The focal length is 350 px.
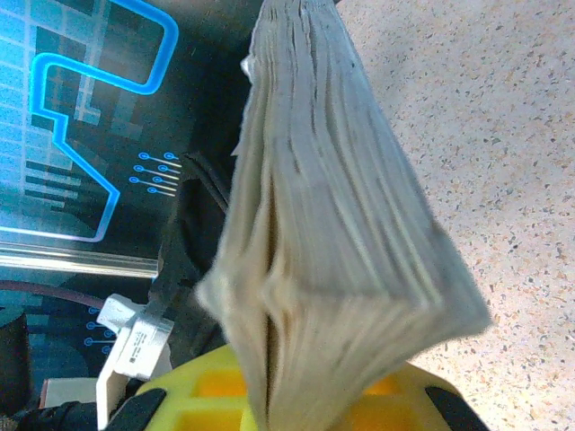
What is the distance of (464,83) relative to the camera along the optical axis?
0.251 metres

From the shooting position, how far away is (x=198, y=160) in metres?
0.431

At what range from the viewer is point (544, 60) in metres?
0.207

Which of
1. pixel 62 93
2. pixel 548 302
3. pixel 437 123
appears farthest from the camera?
pixel 62 93

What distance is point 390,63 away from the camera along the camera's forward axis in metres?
0.318

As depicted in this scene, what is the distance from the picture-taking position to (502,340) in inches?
7.85

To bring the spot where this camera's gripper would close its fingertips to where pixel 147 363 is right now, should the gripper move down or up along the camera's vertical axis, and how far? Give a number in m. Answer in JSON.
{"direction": "down", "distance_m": 0.059}

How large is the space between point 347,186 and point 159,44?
0.487m

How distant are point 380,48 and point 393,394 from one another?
13.38 inches

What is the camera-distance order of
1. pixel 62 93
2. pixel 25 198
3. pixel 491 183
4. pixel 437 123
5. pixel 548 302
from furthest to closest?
pixel 25 198
pixel 62 93
pixel 437 123
pixel 491 183
pixel 548 302

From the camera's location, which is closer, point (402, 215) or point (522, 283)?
point (402, 215)

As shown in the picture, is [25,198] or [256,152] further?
[25,198]

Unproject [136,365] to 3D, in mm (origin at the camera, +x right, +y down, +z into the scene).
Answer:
(-98, 94, 224)

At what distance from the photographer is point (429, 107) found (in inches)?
10.75

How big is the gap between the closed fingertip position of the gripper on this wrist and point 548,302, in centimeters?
16.4

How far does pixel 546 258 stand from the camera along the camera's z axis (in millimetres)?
189

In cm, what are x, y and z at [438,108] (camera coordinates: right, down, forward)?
(11.4, -8.4, 26.5)

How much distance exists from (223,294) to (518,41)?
261 millimetres

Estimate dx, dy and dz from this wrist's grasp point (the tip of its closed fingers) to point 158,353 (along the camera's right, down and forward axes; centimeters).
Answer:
(-8.6, 5.3, 13.5)

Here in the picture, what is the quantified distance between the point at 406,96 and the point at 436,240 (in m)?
0.266

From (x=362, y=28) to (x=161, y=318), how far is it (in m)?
0.335

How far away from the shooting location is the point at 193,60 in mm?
481

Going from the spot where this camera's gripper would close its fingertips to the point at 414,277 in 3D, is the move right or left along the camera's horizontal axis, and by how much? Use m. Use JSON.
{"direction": "right", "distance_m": 0.020}

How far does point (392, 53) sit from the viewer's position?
0.319 meters

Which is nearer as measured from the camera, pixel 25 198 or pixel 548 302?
pixel 548 302

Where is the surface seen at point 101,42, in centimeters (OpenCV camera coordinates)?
(-23.9, -22.6, 44.6)

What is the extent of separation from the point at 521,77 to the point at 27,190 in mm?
780
